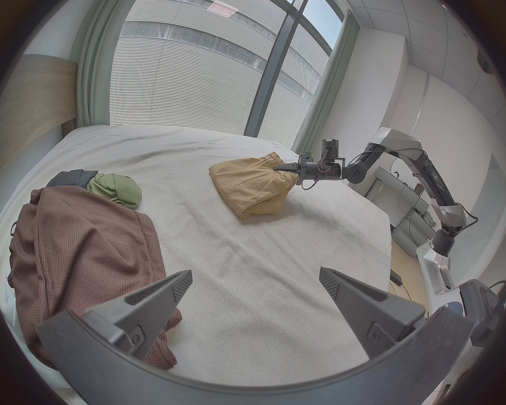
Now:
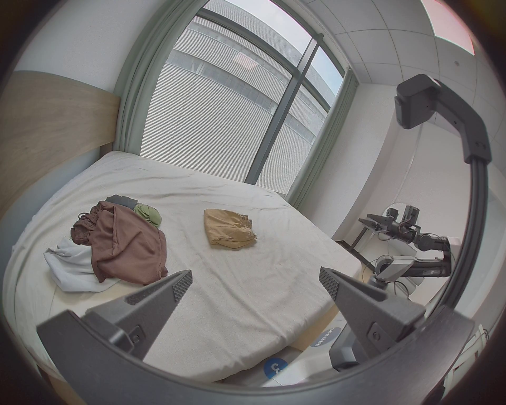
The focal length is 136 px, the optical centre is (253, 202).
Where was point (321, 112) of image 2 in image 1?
[322, 52]
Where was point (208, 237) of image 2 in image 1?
[231, 208]
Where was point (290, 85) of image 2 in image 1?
[286, 21]
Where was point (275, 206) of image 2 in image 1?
[288, 157]
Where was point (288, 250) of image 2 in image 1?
[333, 207]
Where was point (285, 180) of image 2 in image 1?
[289, 129]
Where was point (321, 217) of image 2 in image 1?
hidden
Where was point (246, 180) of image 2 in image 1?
[245, 133]
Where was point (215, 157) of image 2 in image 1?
[205, 108]
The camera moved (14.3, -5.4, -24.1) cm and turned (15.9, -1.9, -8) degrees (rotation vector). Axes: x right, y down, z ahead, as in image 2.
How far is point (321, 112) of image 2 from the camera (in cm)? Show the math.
Same point in image 1: (322, 52)
Lens distortion: too large to triangulate
Depth by eye ≈ 182.0 cm
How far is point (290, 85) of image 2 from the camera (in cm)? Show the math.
Same point in image 1: (286, 21)
Lens distortion: too large to triangulate
Depth by eye ≈ 141.2 cm
